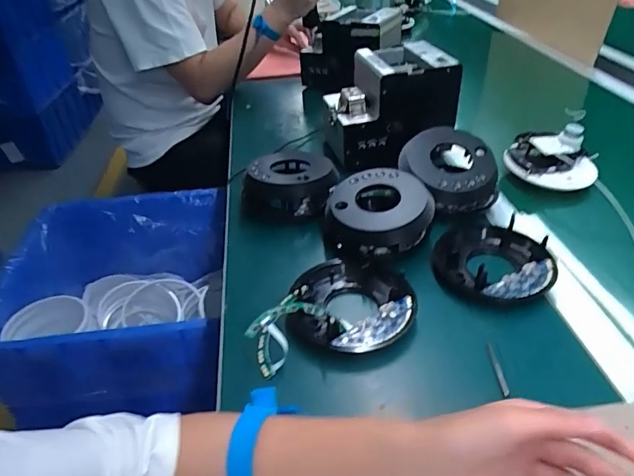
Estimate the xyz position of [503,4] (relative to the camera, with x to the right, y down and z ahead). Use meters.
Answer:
(0.572, -0.715, 1.415)

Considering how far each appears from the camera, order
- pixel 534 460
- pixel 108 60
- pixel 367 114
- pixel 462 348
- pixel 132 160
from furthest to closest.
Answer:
pixel 132 160, pixel 108 60, pixel 367 114, pixel 462 348, pixel 534 460

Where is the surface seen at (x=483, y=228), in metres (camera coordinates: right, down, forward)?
(0.205, -0.012, 0.569)

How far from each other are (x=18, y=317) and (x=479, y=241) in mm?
728

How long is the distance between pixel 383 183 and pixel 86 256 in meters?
0.743

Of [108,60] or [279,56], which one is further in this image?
[279,56]

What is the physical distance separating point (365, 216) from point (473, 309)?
0.156 meters

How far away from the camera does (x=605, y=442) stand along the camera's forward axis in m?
0.286

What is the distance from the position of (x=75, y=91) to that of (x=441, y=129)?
208.9cm

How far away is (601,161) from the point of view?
0.912 m

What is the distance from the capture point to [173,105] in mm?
1050

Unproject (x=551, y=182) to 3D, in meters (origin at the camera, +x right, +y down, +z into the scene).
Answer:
(0.329, -0.078, 0.648)

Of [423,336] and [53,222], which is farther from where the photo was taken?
[53,222]

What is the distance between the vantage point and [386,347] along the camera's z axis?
432mm

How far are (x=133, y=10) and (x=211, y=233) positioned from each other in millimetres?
454

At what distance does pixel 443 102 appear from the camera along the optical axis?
2.249 ft

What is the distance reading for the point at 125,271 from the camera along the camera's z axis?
41.54 inches

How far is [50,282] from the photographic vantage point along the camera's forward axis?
3.374 feet

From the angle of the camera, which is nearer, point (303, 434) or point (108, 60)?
point (303, 434)

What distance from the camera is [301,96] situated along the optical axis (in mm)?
1010

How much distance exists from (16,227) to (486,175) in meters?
1.403

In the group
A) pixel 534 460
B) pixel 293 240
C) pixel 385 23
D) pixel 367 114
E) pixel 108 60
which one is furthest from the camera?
pixel 108 60

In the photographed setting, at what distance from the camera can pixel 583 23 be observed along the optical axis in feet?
4.552
